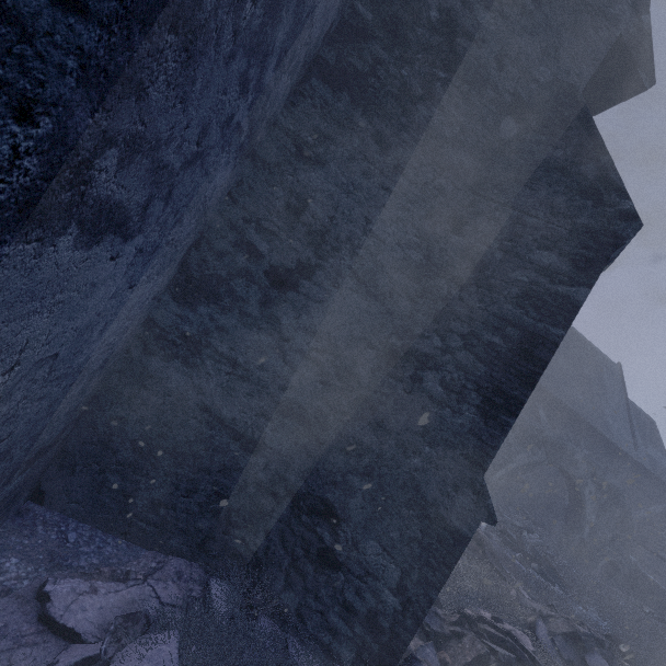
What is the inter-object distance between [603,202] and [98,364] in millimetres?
4437

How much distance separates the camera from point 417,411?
10.9ft

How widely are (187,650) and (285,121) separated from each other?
425cm

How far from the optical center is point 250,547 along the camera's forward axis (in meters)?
3.53

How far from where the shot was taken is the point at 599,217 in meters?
3.13

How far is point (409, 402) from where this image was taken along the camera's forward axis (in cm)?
335

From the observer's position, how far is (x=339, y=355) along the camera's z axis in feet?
11.7

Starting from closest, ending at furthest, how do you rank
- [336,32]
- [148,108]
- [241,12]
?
[148,108] → [241,12] → [336,32]

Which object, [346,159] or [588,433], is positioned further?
[588,433]

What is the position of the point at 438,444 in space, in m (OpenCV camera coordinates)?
(0.96, 1.01, 3.19)

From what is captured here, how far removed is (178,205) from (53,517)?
9.89ft

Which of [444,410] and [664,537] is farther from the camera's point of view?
[664,537]

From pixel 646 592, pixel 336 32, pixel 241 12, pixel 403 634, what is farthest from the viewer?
pixel 646 592

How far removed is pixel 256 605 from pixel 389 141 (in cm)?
447

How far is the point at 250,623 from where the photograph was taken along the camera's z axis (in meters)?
2.96

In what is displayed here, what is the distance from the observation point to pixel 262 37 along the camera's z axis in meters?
1.74

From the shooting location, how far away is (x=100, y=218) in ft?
4.40

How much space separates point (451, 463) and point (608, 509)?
19849 millimetres

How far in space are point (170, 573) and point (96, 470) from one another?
1161mm

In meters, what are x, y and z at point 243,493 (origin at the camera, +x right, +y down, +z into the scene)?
(-0.89, 1.60, 3.53)

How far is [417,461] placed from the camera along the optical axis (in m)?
3.19

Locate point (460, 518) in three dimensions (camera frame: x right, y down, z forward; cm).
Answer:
(109, 158, 299)

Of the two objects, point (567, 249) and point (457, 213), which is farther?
point (457, 213)
